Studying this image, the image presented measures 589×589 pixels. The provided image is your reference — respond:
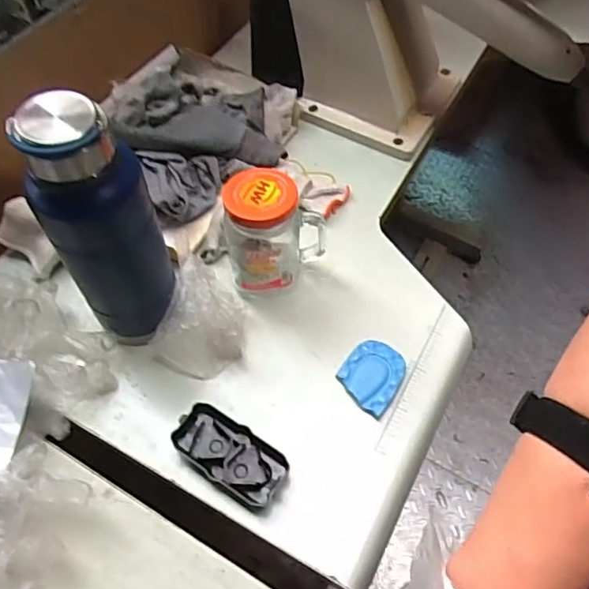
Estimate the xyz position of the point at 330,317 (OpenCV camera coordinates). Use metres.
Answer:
(0.041, 0.027, 0.640)

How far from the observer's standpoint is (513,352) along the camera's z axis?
150.7 cm

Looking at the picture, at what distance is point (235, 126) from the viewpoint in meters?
0.734

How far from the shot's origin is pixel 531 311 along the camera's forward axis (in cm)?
157.5

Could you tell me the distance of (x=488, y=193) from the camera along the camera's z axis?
6.056 ft

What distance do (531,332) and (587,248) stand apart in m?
0.367

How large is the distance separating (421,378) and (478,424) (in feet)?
2.878

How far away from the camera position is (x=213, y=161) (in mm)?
712

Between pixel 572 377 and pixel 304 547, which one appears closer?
pixel 572 377

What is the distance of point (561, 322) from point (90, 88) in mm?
1346

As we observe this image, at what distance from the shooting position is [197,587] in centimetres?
49.3

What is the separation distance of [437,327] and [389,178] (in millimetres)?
233

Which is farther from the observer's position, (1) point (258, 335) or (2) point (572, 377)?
(1) point (258, 335)

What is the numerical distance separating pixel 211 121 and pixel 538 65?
40.9 cm

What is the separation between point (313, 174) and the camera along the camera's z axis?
0.748m

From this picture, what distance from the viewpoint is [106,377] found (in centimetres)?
57.3

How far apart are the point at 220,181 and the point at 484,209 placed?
1.297 m

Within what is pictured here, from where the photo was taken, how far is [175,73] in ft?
2.714

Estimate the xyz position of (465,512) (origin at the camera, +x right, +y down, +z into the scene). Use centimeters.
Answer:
(38.5, 49.1, 126.0)

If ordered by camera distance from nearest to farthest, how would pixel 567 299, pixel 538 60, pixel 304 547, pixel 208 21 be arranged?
1. pixel 304 547
2. pixel 538 60
3. pixel 208 21
4. pixel 567 299

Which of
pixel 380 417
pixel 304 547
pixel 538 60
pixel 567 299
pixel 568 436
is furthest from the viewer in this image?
pixel 567 299

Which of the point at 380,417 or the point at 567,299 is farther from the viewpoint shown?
the point at 567,299

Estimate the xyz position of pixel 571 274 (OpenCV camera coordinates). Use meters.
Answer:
(0.815, -0.059, 1.634)
